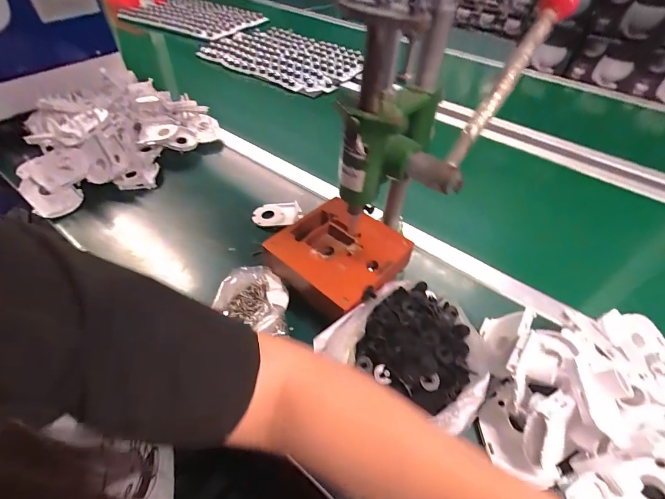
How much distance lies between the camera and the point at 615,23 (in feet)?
2.885

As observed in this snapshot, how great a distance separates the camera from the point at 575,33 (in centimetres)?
92.8

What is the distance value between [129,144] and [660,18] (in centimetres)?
127.4

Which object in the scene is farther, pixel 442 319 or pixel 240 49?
pixel 240 49

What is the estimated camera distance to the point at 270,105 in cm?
100.1

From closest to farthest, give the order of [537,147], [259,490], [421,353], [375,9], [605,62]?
1. [375,9]
2. [421,353]
3. [259,490]
4. [537,147]
5. [605,62]

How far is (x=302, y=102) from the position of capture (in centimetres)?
93.5

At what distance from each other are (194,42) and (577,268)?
129.8cm

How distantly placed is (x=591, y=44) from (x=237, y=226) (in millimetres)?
1104

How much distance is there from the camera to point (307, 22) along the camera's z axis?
144.4 centimetres

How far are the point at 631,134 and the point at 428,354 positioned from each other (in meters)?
1.182

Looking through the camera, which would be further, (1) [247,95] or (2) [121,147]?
(1) [247,95]

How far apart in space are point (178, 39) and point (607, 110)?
4.534 feet

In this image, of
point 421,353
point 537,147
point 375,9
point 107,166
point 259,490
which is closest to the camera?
point 375,9

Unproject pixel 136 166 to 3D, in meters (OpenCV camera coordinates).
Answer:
(-0.367, -0.156, 0.621)

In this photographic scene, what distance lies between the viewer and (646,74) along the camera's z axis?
3.071 ft

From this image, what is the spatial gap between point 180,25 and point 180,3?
11.5cm

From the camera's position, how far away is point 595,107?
3.306ft

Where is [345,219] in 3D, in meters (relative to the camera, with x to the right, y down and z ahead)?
(0.020, -0.044, 0.490)

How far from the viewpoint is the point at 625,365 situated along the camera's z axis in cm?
36.7

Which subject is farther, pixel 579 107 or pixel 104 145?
pixel 579 107

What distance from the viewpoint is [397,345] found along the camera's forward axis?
0.359 meters

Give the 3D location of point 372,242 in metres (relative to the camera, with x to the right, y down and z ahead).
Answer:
(0.055, -0.009, 0.462)
